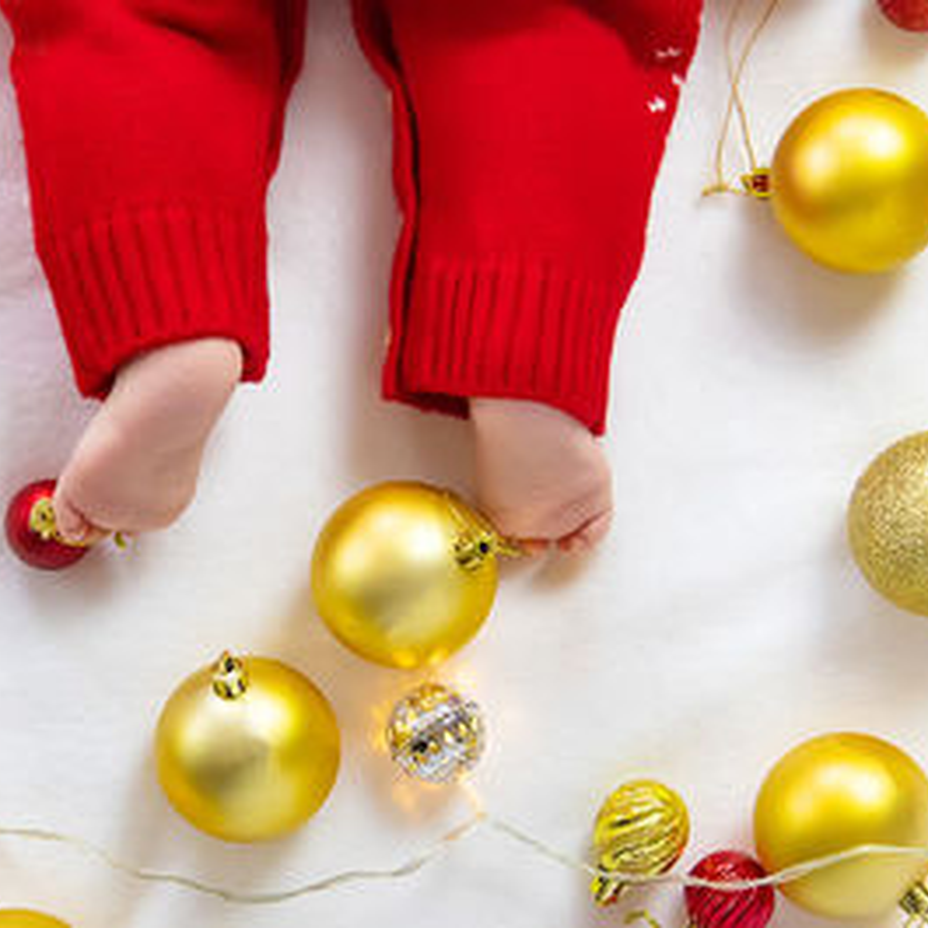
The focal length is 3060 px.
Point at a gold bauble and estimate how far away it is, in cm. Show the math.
Pixel: (246, 747)
Opposite edges: (246, 660), (246, 838)
Apparent size = 838 - 660 = 178 px
Actual size ≈ 5.8 cm
Distance from the camera = focal length × actual size / apparent size = 3060 × 5.8 / 178 = 99.7 cm
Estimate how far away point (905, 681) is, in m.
1.048
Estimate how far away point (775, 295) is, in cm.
106.2
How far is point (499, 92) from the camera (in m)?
0.998
